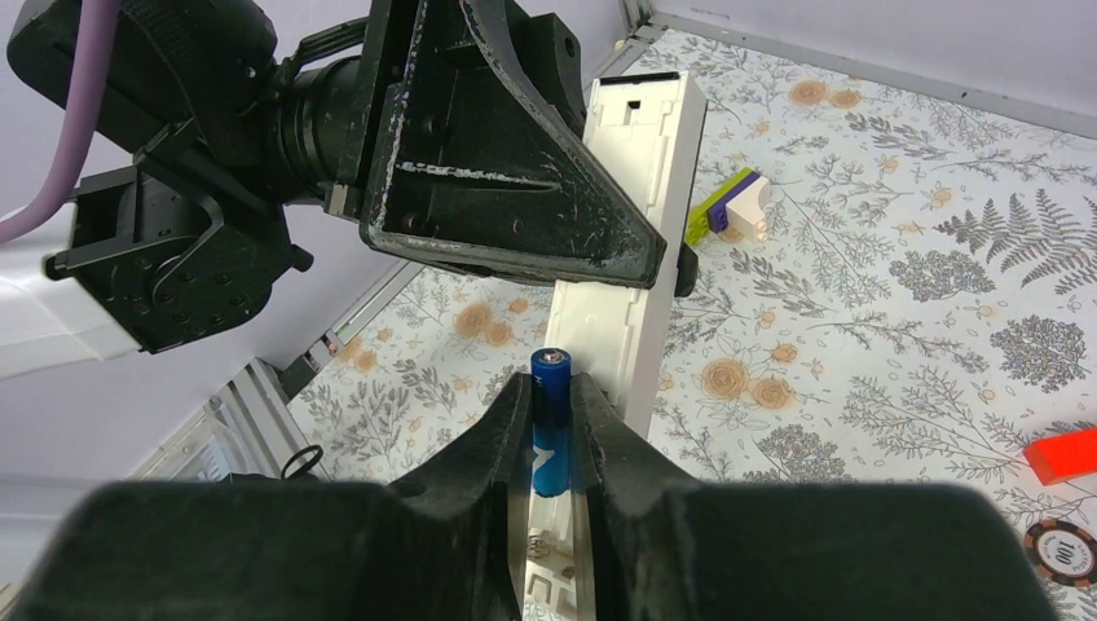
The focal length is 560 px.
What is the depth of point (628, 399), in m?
0.145
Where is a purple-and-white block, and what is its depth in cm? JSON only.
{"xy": [731, 205], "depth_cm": 54.1}
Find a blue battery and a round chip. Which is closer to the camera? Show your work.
Blue battery: pixel (551, 427), depth ≈ 14.7 cm
Round chip: pixel (1058, 550), depth ≈ 35.5 cm
Depths: 14.7 < 35.5
Closer: blue battery
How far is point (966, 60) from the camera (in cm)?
53.8
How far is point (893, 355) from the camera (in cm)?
45.1
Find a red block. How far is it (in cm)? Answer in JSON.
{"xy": [1064, 456], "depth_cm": 36.1}
